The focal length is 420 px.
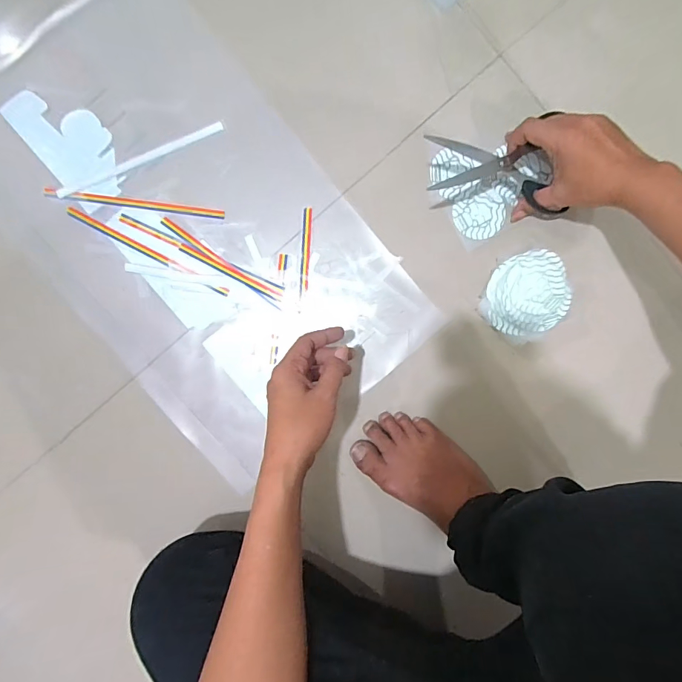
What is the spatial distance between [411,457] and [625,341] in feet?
1.064

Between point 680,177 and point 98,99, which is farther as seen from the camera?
point 98,99

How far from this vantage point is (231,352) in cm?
54.8

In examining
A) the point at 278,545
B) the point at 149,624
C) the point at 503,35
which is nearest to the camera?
the point at 278,545

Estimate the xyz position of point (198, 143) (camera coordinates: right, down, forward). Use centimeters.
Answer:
(-17.7, -24.7, 56.0)

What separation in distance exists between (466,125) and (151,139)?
40.0cm

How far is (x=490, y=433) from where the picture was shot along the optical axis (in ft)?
1.775

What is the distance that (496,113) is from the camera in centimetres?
53.4

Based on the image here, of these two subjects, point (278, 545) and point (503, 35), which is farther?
point (503, 35)

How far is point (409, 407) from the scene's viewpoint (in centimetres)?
54.3

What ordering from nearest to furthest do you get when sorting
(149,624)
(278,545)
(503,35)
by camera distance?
(278,545)
(149,624)
(503,35)

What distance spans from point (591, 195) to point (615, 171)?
0.034 meters

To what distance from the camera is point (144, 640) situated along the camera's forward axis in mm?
413

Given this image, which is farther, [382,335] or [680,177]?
[382,335]

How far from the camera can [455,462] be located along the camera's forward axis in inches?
19.61

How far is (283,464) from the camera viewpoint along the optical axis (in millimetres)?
376

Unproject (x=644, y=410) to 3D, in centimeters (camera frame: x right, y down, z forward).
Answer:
(40.8, 9.4, 52.2)

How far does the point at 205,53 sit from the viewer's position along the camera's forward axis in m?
0.559

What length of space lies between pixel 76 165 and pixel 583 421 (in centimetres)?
73.0

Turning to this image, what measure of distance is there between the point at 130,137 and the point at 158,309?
21.6 centimetres

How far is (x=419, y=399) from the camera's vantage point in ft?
1.780

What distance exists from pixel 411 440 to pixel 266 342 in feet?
0.735

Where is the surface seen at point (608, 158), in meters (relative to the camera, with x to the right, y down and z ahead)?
(0.274, -0.185, 0.415)
